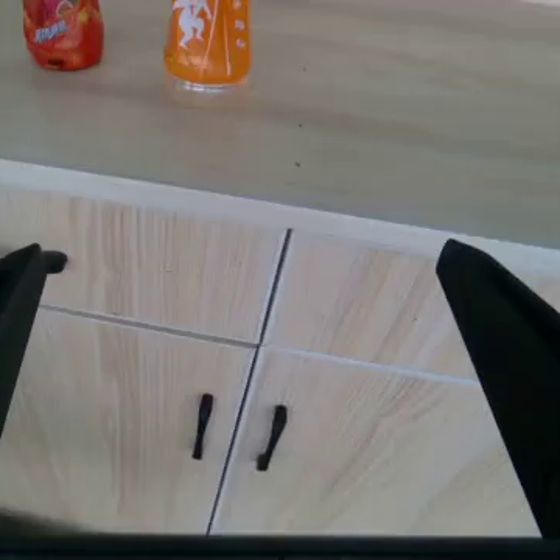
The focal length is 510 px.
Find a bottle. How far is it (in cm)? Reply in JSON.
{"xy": [66, 41], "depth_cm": 41.0}
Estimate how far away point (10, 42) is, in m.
0.465
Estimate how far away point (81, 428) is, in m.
0.644
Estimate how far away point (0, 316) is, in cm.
9.6
